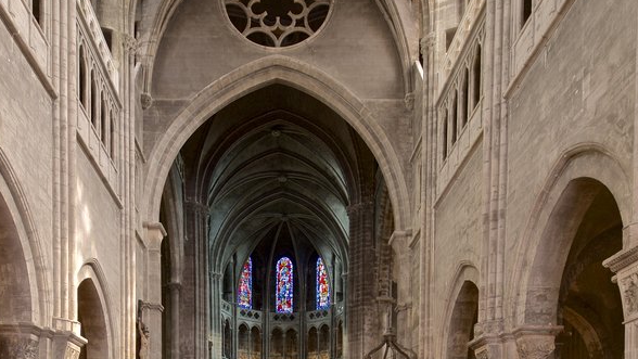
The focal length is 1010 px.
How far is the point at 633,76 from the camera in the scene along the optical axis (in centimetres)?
1339

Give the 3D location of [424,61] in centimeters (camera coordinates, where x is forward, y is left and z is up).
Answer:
(3388, -349, 391)

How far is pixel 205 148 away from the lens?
4813cm

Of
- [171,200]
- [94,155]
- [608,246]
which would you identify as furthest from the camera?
[171,200]

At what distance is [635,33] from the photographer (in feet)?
43.9

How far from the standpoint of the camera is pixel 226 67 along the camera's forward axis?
123 feet

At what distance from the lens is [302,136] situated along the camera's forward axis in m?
50.9

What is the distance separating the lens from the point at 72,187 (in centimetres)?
2141

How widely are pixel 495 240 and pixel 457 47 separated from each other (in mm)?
8572

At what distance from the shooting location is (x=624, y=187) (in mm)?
13771

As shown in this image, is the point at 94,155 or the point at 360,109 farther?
the point at 360,109

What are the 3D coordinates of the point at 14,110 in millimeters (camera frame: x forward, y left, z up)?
(17940, 5424, 1239)

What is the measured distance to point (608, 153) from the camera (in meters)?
14.4

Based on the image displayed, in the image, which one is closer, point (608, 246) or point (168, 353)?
point (608, 246)

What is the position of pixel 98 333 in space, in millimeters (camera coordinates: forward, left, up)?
(27568, 6069, -4233)

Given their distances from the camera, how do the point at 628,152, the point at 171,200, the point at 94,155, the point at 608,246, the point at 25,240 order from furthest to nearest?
1. the point at 171,200
2. the point at 94,155
3. the point at 608,246
4. the point at 25,240
5. the point at 628,152

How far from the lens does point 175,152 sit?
36.8 metres

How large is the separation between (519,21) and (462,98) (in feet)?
20.3

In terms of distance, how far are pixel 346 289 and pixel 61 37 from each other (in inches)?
1463

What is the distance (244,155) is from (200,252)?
584 cm

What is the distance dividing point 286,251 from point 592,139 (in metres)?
56.6

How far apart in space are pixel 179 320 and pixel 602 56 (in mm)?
36623

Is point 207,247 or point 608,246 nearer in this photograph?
point 608,246
